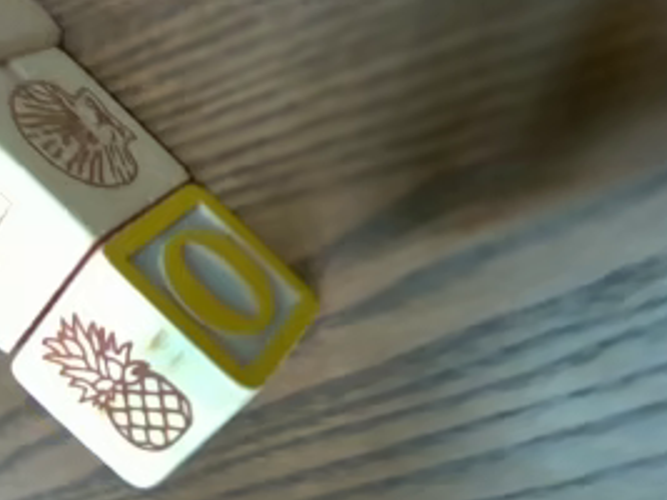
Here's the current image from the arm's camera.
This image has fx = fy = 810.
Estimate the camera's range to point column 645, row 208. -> Approximately 116 millimetres.
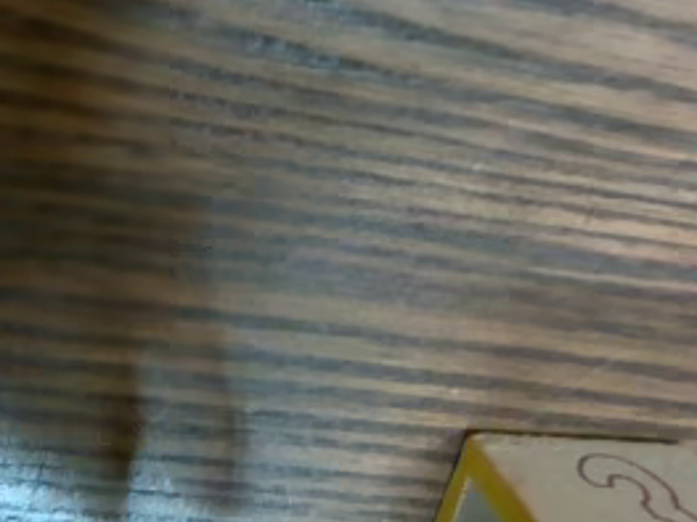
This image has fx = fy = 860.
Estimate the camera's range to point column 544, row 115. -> Approximately 94 millimetres.
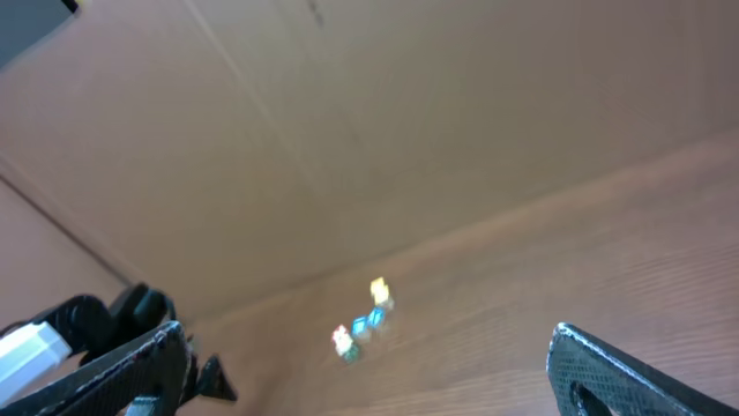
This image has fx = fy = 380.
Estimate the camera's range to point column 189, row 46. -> Approximately 700 millimetres.
